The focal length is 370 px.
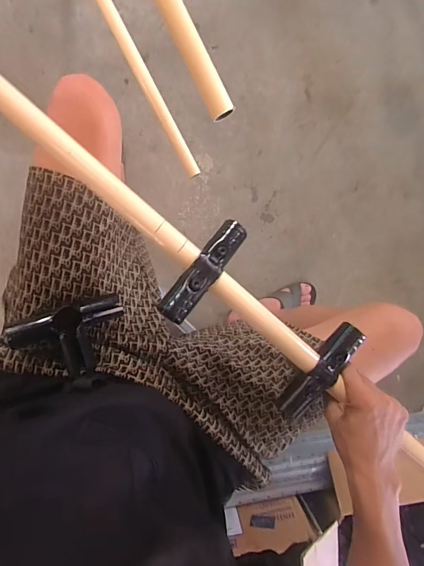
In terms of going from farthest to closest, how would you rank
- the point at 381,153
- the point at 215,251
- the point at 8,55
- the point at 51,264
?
1. the point at 381,153
2. the point at 8,55
3. the point at 51,264
4. the point at 215,251

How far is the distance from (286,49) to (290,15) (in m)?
0.08

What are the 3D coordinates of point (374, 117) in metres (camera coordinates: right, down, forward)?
(0.450, -0.458, 1.027)

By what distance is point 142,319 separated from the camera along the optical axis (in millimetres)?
537

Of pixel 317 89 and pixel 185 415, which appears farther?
pixel 317 89

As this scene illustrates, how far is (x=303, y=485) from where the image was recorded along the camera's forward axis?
2.952ft

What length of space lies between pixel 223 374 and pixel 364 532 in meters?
0.24

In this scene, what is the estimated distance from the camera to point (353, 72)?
3.282 ft

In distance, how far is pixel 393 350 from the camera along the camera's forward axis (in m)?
0.55

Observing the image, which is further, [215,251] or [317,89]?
[317,89]

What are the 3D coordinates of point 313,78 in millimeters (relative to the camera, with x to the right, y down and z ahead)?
(269, -540, 982)

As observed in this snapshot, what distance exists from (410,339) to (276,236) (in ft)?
1.74

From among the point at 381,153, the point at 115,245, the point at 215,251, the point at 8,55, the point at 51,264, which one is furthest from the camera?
the point at 381,153

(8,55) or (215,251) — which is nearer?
(215,251)

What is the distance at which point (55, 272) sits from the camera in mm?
451

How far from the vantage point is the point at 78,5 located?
0.89 meters

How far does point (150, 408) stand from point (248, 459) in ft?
0.61

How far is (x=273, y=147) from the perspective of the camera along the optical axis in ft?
3.26

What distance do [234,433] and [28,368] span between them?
282mm

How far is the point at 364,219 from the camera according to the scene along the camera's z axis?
3.359 ft

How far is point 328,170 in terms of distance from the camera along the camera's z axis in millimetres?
992

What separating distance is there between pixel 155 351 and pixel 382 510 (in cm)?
31.6

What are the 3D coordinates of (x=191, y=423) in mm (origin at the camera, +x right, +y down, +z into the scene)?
(-26, 178, 468)
